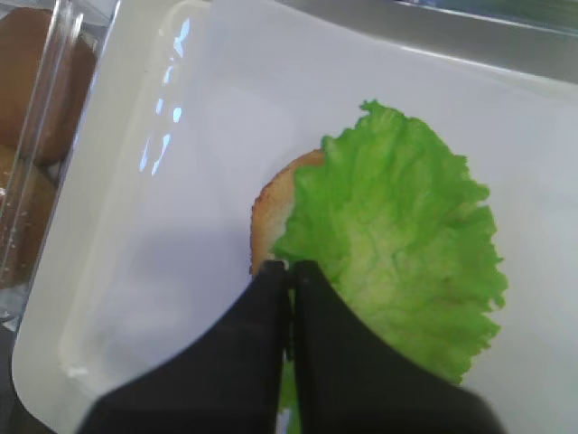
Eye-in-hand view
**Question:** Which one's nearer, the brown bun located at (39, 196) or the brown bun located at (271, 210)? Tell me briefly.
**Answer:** The brown bun located at (271, 210), it seems.

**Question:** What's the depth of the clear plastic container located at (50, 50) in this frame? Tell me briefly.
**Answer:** About 22.6 centimeters.

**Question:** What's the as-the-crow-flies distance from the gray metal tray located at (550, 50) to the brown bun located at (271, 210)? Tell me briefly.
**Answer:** Roughly 12.8 centimeters.

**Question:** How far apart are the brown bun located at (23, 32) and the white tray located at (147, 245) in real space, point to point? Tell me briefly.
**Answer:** That's roughly 14.4 centimeters.

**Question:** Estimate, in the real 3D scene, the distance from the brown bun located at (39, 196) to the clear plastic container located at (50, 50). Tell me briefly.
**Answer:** About 7.8 centimeters apart.

